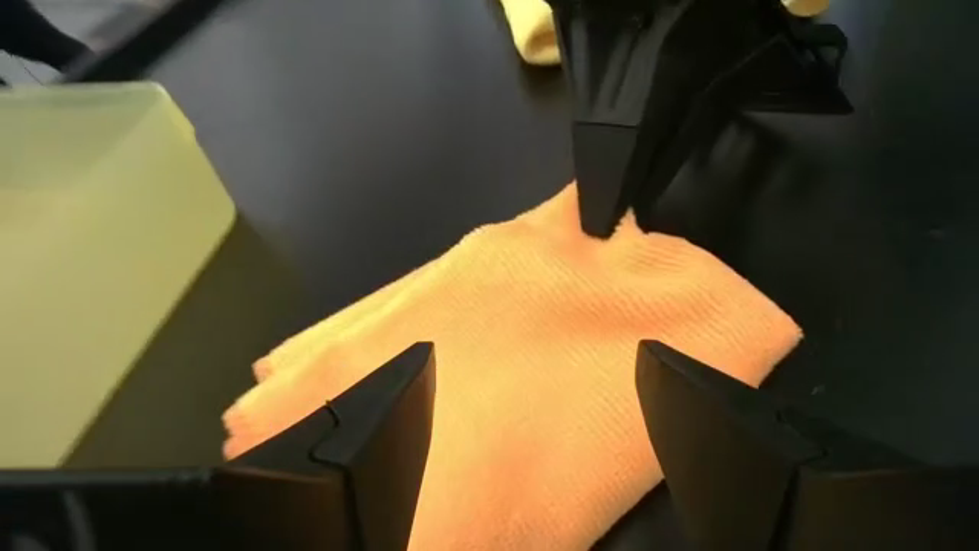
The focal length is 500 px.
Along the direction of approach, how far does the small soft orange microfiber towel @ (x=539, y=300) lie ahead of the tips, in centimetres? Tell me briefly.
About 4.3 centimeters, forward only.
